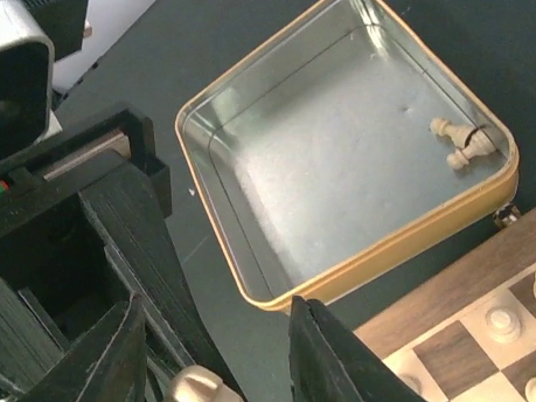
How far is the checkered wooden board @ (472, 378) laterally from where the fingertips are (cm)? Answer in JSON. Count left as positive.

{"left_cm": -13.7}

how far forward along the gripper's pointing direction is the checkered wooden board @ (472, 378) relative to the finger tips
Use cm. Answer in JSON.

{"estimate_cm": 9.7}

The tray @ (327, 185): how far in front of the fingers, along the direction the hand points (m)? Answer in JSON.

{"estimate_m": 0.235}

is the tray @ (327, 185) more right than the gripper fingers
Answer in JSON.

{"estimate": true}

